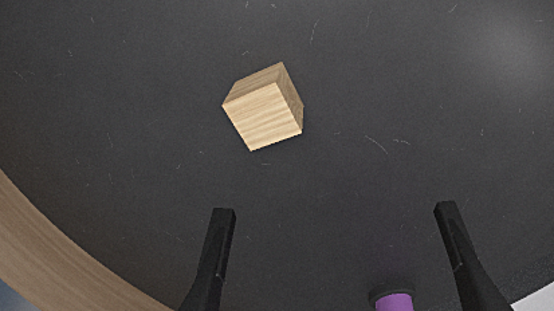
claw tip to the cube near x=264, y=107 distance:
0.115 meters
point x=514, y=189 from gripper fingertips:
0.342 meters
